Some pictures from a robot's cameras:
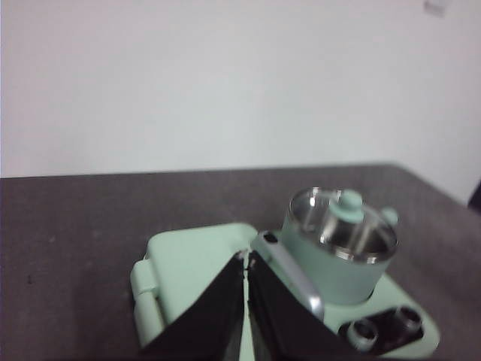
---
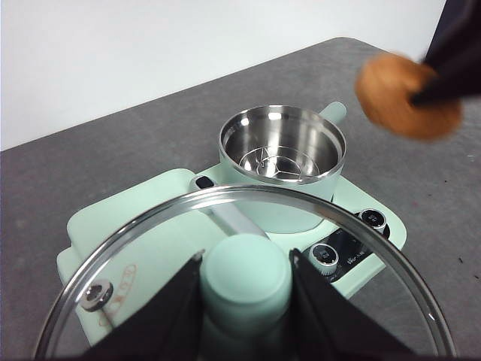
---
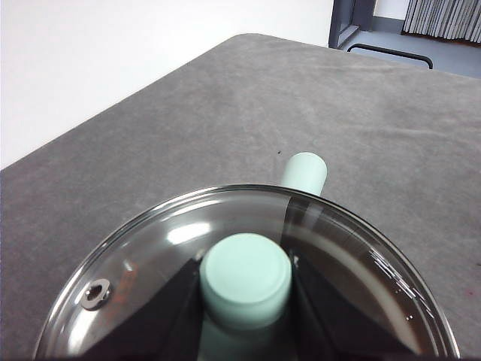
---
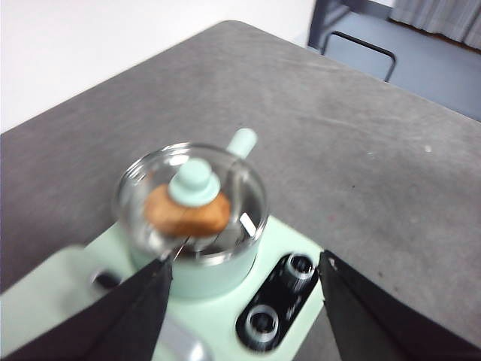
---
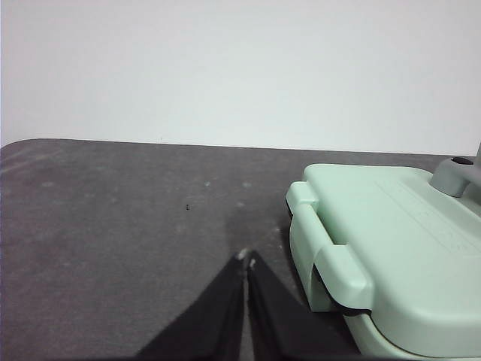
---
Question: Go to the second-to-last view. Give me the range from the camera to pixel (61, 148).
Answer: The camera is 56.9 cm from pixel (61, 148).

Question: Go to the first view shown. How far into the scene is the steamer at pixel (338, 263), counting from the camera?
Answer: Around 42.8 cm.

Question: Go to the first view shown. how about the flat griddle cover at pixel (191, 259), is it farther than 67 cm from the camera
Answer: No

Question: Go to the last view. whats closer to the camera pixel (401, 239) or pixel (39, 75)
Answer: Pixel (401, 239) is in front.

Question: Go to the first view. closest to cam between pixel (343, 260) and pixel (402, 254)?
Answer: That's pixel (343, 260).

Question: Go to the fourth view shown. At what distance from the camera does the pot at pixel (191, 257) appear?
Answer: The camera is 31.1 cm from the pot at pixel (191, 257).

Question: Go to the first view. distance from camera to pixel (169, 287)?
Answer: Approximately 39.6 cm.

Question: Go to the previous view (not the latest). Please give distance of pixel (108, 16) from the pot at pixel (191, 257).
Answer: About 54.4 cm apart.

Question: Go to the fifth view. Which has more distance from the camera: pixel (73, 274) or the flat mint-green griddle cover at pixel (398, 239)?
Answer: Probably pixel (73, 274).

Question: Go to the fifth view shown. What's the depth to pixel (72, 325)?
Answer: Roughly 27.9 cm.

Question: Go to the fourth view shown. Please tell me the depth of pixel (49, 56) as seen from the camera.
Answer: Its depth is about 58.6 cm.

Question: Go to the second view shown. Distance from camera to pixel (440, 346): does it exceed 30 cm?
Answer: No

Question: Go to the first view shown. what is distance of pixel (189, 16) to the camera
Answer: Estimated at 64.6 cm.

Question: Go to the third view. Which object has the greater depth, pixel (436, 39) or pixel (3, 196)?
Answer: Pixel (436, 39) is farther.

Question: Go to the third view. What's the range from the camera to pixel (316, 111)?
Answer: I'd estimate 53.3 cm.

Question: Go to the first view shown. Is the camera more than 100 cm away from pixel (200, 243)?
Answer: No

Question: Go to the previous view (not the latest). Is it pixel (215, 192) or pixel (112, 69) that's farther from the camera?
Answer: Pixel (112, 69).

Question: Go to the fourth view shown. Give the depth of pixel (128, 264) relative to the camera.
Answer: About 38.4 cm from the camera.

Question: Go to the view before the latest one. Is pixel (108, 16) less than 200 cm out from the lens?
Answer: Yes

